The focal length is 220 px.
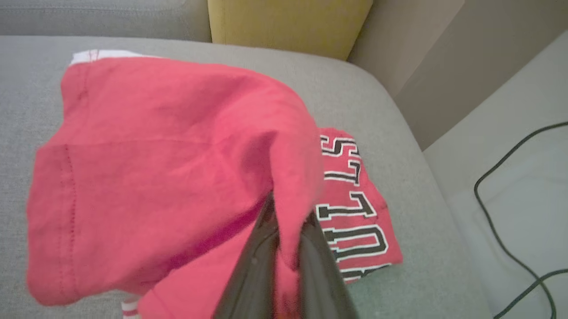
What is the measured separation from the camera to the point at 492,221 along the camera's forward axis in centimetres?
41.8

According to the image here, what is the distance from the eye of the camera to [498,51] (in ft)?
1.154

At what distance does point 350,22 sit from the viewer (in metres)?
0.421

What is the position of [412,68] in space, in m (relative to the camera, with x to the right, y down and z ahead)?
(0.218, -0.186, 0.367)

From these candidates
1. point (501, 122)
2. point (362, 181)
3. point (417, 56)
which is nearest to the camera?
point (362, 181)

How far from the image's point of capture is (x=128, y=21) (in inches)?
15.52

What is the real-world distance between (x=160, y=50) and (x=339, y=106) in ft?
0.874

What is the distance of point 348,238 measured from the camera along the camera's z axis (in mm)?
189

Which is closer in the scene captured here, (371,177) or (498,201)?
(371,177)

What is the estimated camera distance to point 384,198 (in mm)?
252

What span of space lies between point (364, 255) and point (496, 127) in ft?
1.627

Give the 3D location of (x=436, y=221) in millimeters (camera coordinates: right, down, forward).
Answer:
(177, 51, 252)

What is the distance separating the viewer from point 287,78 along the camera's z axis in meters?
0.332

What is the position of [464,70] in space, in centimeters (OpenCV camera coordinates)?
(32.4, -19.3, 38.1)

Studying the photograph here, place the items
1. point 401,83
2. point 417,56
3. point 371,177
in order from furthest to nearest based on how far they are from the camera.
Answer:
point 401,83 > point 417,56 > point 371,177

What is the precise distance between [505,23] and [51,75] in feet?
2.031

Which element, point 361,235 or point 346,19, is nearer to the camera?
point 361,235

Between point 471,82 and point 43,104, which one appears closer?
point 43,104

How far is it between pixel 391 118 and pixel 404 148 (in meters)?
0.063

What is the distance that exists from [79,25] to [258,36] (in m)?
0.325

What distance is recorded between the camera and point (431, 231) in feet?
0.796

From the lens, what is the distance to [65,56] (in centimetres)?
26.2

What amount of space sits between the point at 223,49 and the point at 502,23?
423mm
